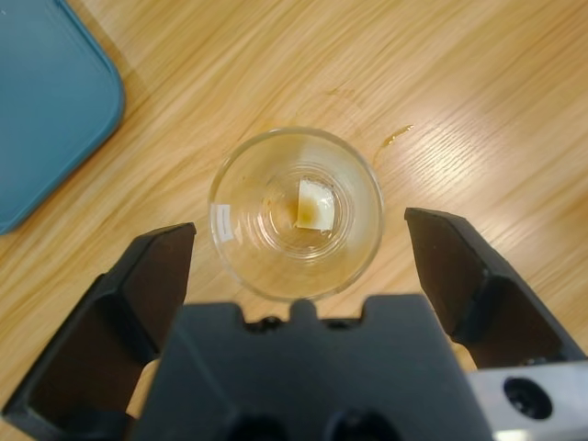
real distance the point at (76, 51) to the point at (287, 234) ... 191 millimeters
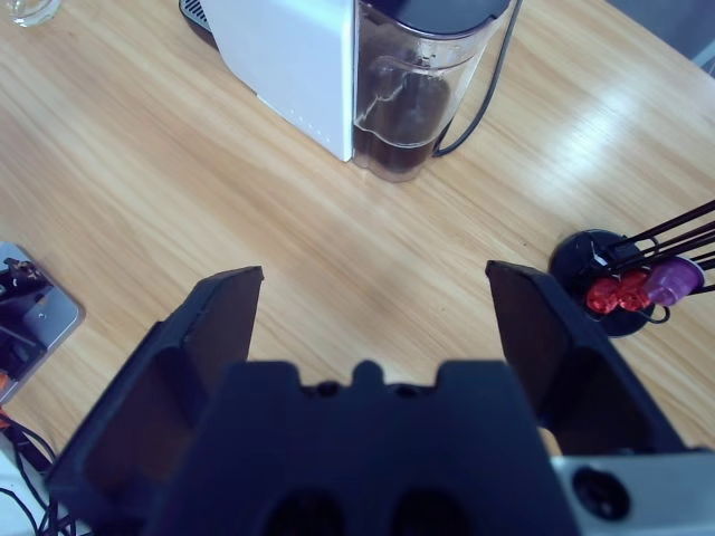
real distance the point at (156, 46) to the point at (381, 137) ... 303 millimeters
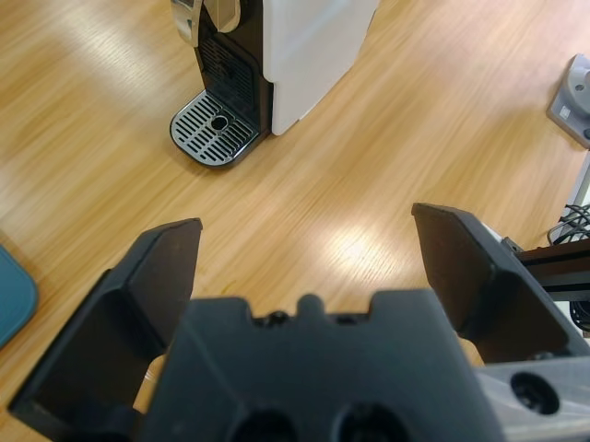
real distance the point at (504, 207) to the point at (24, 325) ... 580 millimeters
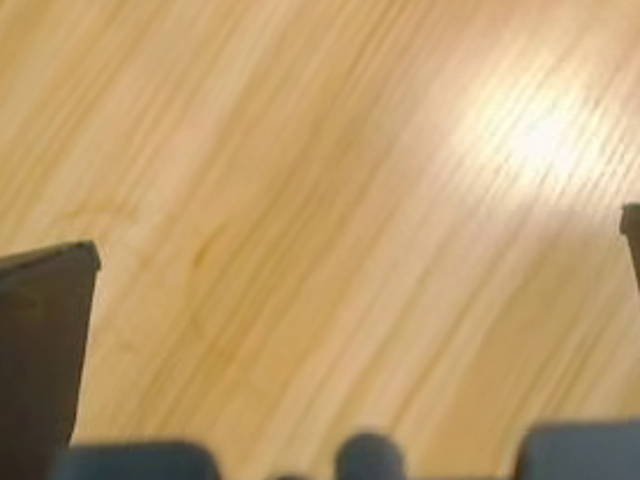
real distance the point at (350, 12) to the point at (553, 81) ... 83 millimeters
